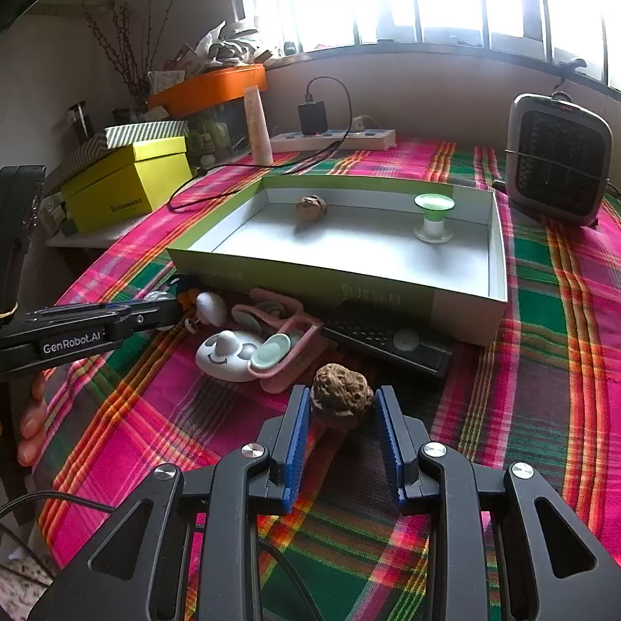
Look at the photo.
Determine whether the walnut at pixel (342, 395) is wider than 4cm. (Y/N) N
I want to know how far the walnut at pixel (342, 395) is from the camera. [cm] I'd say 11.7cm.
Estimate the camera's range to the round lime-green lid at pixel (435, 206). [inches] It's about 8.1in away.
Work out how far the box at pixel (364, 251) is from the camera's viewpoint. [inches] 8.8in or so.
